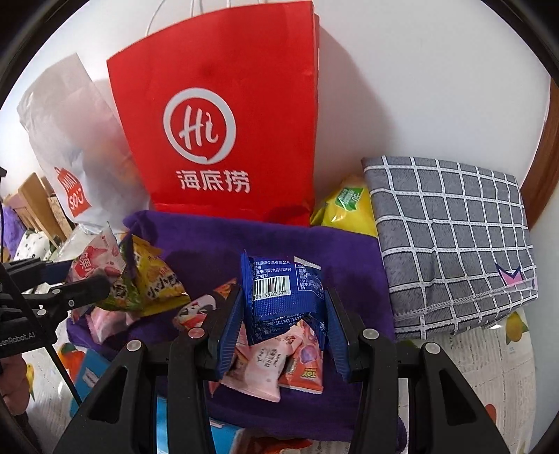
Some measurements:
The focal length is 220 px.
Of point (x=244, y=283) and point (x=417, y=196), the one sitting further away is point (x=417, y=196).
Relative to the camera, point (x=408, y=304) sits at a depth of 17.2 centimetres.
Point (x=445, y=251) lies at roughly 20.3 centimetres from the camera.
Measured from the camera, point (x=275, y=197) is 22.9 centimetres away.
Point (x=433, y=129) has a depth from the camera of 22.5 centimetres.
The camera sees point (x=257, y=68) at a depth of 13.3 centimetres.
The direct distance between point (x=445, y=251) and point (x=433, y=129) works out to 17.4 centimetres.
